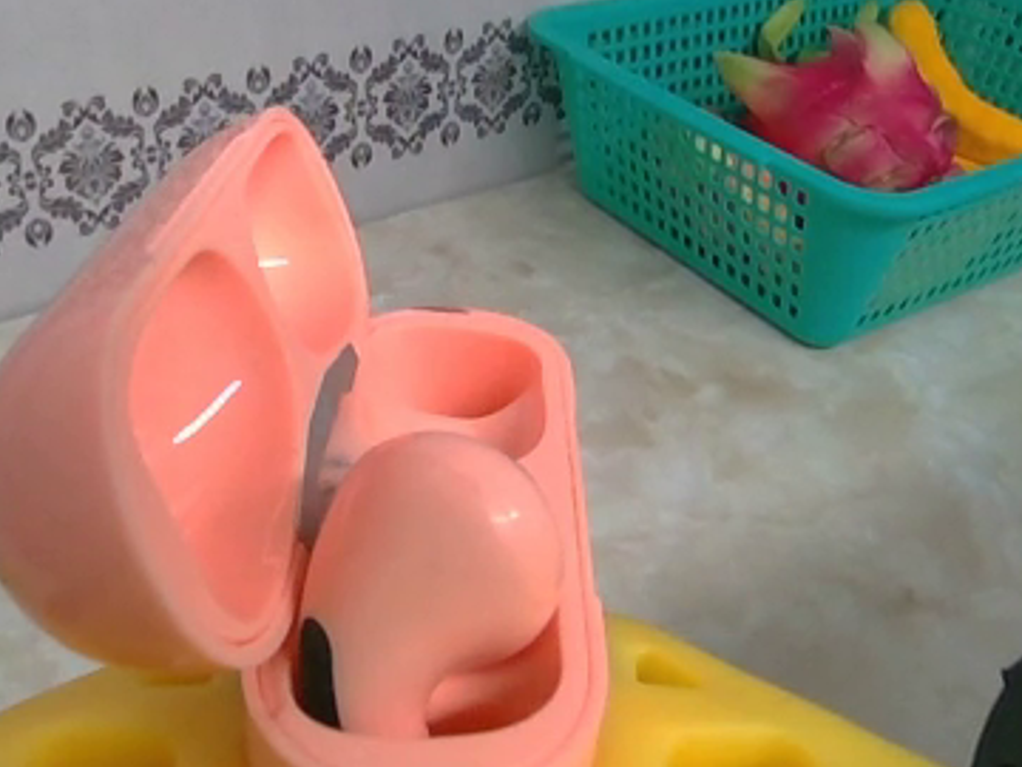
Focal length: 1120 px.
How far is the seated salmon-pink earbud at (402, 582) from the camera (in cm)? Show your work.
True span ≈ 1.5 cm
Endpoints: (311, 564), (553, 613)
Span in pixels = √((553 − 311)² + (613 − 564)²) = 247 px
Depth = focal length × true span ÷ span in pixels = 1120 × 1.5 ÷ 247 = 6.8 cm
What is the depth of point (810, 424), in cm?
50.0
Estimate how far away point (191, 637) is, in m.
0.06
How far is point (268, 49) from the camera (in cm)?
56.0
